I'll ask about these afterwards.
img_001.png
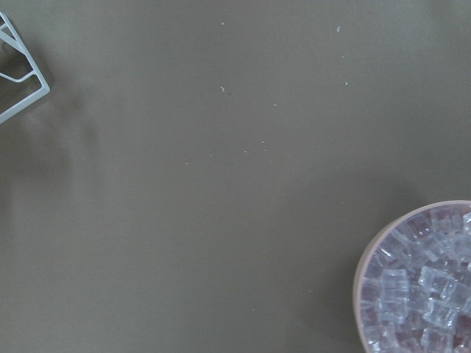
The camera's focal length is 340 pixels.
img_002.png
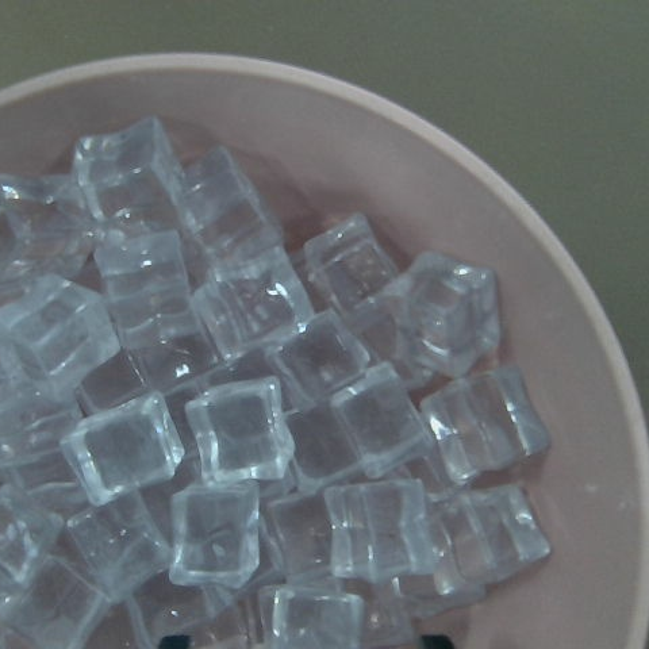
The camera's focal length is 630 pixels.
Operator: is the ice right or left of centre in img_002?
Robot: left
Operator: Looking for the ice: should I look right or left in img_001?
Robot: right
